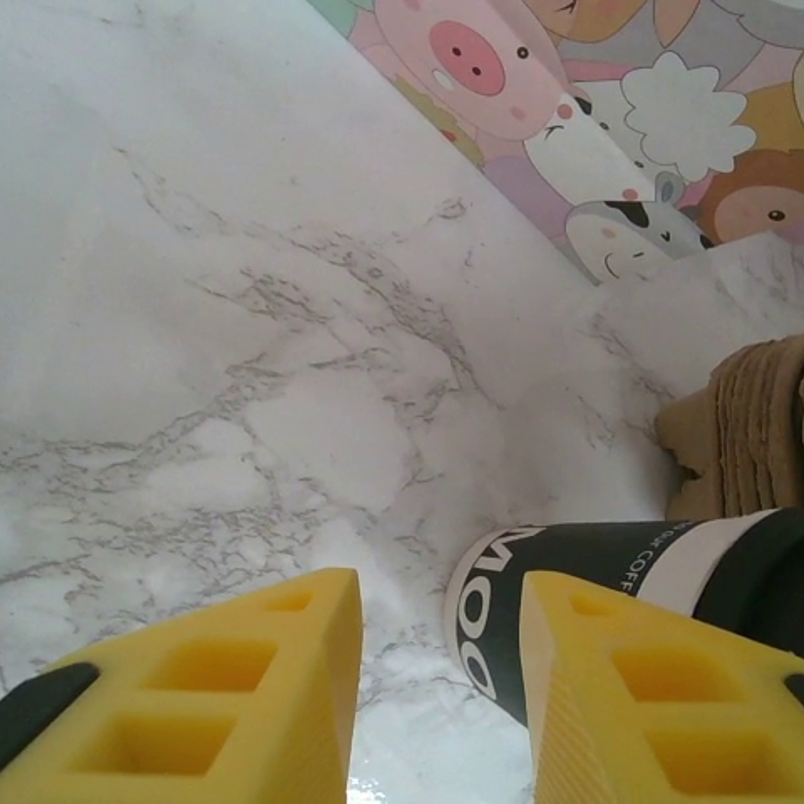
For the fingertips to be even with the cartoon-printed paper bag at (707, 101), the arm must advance 14cm.
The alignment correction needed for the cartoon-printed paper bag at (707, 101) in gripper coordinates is 7cm to the right and 6cm up.
